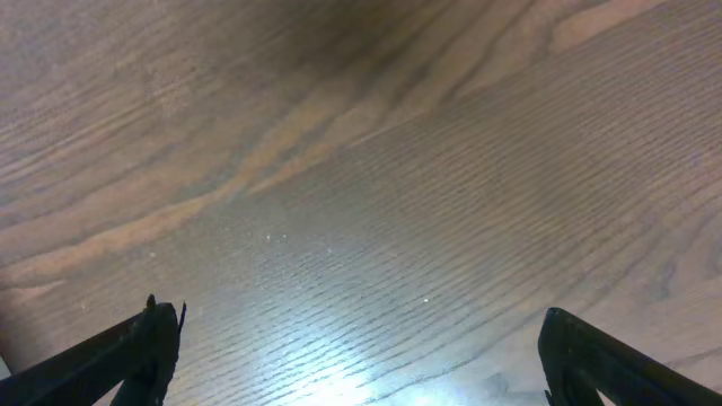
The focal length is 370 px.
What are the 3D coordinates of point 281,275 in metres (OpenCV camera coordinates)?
(-0.052, 0.050, 0.248)

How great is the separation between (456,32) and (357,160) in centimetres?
10.6

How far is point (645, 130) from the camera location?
240 millimetres

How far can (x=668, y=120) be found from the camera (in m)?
0.24

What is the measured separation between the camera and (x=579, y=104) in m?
0.24

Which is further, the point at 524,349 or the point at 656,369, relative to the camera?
the point at 524,349

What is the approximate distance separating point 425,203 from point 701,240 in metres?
0.19

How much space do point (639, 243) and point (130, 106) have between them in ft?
1.16

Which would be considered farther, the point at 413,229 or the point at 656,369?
the point at 413,229

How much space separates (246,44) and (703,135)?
308 mm

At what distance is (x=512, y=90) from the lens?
240 mm

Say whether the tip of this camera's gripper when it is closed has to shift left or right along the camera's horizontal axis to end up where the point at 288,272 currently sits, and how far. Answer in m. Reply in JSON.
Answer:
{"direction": "left", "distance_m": 0.047}

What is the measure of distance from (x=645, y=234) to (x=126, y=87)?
362 mm

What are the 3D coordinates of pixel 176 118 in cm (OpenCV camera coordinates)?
(-12.1, -5.5, 24.4)

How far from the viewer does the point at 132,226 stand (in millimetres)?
248

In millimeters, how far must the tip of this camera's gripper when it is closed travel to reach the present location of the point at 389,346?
170

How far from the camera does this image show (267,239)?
9.73 inches

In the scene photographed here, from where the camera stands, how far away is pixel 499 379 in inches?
9.87

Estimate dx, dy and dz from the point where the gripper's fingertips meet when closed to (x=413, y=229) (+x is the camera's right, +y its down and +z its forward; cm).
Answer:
(3.7, -1.6, 15.1)

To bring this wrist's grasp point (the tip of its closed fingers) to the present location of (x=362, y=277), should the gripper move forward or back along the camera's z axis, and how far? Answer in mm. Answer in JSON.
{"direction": "forward", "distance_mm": 153}

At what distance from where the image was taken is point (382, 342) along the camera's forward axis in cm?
25.0

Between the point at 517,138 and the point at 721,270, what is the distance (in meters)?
0.17

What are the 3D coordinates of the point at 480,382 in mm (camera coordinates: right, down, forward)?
(84, 125, 251)

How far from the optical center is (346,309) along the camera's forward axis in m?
0.25
